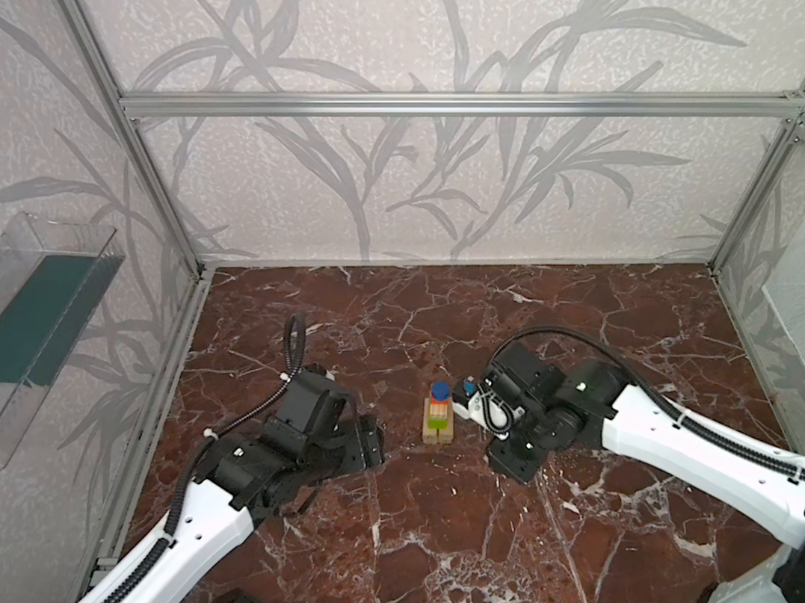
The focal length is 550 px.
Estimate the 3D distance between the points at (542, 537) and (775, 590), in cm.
39.1
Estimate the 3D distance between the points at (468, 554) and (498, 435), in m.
0.262
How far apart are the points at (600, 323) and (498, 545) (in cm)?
50.9
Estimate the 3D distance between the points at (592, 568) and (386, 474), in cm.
35.3
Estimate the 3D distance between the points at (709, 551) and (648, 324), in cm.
45.5
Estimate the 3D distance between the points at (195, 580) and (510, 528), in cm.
52.1
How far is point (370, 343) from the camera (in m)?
1.110
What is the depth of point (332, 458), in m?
0.656
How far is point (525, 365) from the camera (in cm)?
62.0
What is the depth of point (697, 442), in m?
0.490
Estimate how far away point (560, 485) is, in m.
0.917
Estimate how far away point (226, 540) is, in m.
0.495
